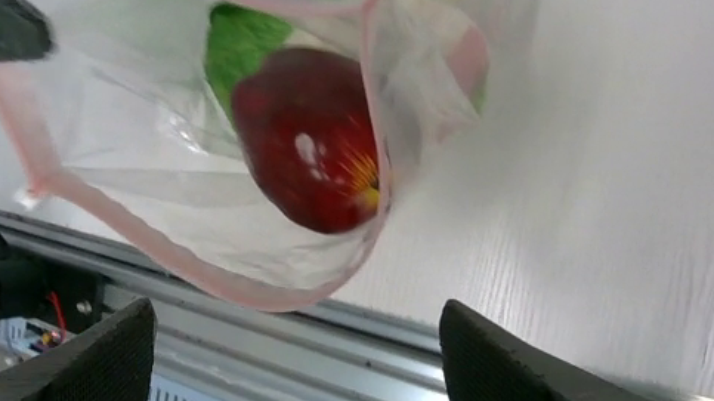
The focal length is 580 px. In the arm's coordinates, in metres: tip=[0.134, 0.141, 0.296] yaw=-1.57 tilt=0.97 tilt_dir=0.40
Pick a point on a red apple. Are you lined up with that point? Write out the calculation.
Red apple: pixel (299, 110)
Spot straight below the gripper: (501, 278)
Offset right in the picture ≈ -0.045 m
Offset up in the picture ≈ 0.079 m
Picture right, in the arm's axes = (cos(yaw), sin(yaw)) = (cos(-1.57), sin(-1.57)) = (0.001, -1.000)
Picture up, in the arm's axes = (-sin(yaw), cos(yaw)) = (1.000, 0.001)
Move = offset right × picture right + offset up × picture up = -0.045 × (0.001, -1.000) + 0.079 × (1.000, 0.001) = (0.079, 0.045) m
Goal = tip + move = (0.134, 0.141) + (0.079, 0.045) = (0.213, 0.186) m
Length of the move = √(0.079² + 0.045²) = 0.091 m
Lined up (within 0.02 m)? 0.091 ≥ 0.02, so no
